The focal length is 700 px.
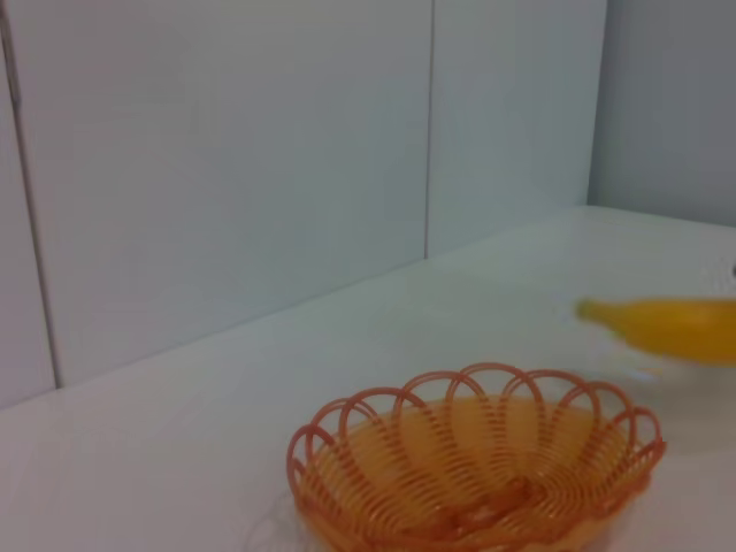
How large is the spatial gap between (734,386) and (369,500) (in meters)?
0.282

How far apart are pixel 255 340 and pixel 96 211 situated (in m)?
0.154

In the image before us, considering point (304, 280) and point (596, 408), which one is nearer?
point (596, 408)

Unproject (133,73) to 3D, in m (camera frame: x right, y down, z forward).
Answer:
(-0.142, -0.130, 0.444)

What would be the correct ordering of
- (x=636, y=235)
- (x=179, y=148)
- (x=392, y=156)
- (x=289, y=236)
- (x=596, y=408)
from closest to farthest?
(x=596, y=408)
(x=179, y=148)
(x=289, y=236)
(x=392, y=156)
(x=636, y=235)

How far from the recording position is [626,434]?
34.9cm

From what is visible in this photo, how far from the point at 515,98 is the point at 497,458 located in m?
0.540

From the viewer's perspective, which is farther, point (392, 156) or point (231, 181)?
point (392, 156)

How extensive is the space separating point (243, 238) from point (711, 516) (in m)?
0.361

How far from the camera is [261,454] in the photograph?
38.7 centimetres

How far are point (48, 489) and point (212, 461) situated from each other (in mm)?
81

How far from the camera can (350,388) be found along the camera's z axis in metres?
0.461

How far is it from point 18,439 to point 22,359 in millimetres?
55

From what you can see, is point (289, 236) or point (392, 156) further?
point (392, 156)

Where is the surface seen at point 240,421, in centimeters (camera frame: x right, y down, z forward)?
(-7.2, 8.5, 42.2)

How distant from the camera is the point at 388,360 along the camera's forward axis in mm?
502

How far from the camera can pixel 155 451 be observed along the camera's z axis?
393 mm

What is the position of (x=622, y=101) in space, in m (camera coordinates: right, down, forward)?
(0.353, -0.240, 0.952)

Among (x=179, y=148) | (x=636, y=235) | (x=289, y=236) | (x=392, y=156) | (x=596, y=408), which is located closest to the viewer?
(x=596, y=408)

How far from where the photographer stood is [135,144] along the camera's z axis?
0.457m

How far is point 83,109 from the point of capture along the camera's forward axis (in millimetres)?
427

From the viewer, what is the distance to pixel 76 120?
16.74 inches

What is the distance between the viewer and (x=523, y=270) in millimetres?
701
